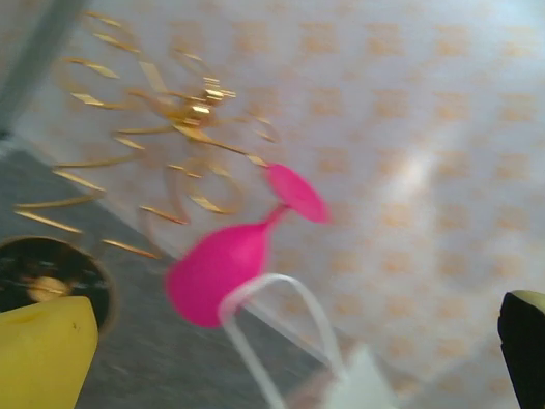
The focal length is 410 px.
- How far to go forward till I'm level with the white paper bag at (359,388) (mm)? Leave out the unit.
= 129
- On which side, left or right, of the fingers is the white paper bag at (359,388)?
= right
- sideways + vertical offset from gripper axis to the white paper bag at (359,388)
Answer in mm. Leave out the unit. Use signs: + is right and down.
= 46, 210
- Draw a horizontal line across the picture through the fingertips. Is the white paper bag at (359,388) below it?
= yes
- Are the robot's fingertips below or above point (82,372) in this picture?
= above
